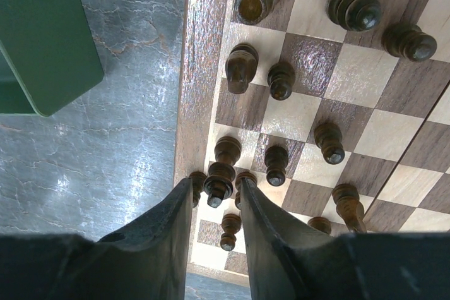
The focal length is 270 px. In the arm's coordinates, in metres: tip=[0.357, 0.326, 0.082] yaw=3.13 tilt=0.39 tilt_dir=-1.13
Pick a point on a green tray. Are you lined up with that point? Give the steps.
Green tray: at (26, 61)
Spot straight below the gripper: (216, 184)
Offset right in the image ≈ -0.098 m
Offset up in the image ≈ 0.062 m
Image right, in the arm's axes = (cos(yaw), sin(yaw)) = (cos(3.13), sin(3.13)) = (-1.000, 0.012)
Image up, in the arm's axes = (-sin(yaw), cos(yaw)) = (-0.012, -1.000)
Move = offset right × image right + offset up × image up = -0.098 × (-1.000, 0.012) + 0.062 × (-0.012, -1.000) = (0.097, -0.063) m
Goal = tip + move = (0.357, 0.326) + (0.097, -0.063) = (0.454, 0.263) m
Distance to move = √(0.097² + (-0.063)²) = 0.116 m
Lined up (within 0.02 m)? 0.116 ≥ 0.02, so no
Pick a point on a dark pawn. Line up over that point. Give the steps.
Dark pawn: at (281, 76)
Spot straight below the gripper: (216, 184)
Offset right in the image ≈ 0.029 m
Offset up in the image ≈ 0.054 m
Image right, in the arm's axes = (cos(yaw), sin(yaw)) = (cos(3.13), sin(3.13)) = (-1.000, 0.012)
Image up, in the arm's axes = (-sin(yaw), cos(yaw)) = (-0.012, -1.000)
Move = offset right × image right + offset up × image up = 0.029 × (-1.000, 0.012) + 0.054 × (-0.012, -1.000) = (-0.030, -0.054) m
Goal = tip + move = (0.357, 0.326) + (-0.030, -0.054) = (0.327, 0.272) m
Distance to move = √((-0.030)² + (-0.054)²) = 0.062 m
Lined up before the move (within 0.02 m)? 0.062 ≥ 0.02, so no
